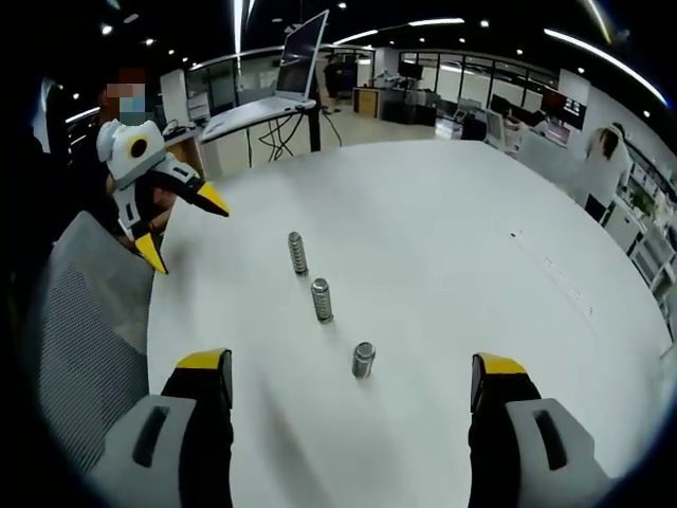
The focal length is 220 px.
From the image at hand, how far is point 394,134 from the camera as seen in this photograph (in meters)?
3.499

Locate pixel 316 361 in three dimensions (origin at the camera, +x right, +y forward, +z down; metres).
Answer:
(-0.028, 0.191, 0.095)

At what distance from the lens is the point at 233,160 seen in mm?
2658

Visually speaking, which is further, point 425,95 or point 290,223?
point 425,95

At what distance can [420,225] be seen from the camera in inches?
13.07

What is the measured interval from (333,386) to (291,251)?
14.7 centimetres

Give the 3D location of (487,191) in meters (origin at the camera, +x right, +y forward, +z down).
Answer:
(0.331, 0.438, -0.159)

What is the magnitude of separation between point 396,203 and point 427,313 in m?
0.216

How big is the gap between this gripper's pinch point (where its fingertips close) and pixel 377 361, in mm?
77

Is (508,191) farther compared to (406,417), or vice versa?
(508,191)

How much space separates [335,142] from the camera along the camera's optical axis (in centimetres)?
307.3

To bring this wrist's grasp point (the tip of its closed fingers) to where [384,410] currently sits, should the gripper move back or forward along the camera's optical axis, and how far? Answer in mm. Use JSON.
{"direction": "forward", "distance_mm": 32}

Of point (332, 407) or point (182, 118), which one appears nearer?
point (332, 407)

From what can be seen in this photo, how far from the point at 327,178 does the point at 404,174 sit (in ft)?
0.568

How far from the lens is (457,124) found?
13.229 ft

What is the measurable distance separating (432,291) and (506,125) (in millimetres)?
2426

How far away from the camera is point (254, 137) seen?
3131 millimetres

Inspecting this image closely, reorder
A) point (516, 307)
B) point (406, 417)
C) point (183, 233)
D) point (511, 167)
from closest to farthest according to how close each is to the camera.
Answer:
point (406, 417), point (516, 307), point (183, 233), point (511, 167)

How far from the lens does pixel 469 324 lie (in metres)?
0.213

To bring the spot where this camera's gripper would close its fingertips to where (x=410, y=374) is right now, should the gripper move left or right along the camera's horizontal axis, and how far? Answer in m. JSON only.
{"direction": "right", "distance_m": 0.055}

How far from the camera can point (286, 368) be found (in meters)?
0.184

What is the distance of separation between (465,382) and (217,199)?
323mm

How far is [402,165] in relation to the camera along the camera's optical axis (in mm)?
501

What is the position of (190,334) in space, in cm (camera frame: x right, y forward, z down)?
(-17.8, 19.9, 8.7)

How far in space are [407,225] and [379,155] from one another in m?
0.313

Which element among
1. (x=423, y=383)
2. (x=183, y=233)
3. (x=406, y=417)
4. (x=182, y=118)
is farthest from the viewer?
(x=182, y=118)

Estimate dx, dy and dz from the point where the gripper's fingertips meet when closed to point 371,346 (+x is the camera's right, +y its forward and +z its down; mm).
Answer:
(13, 18, -2)
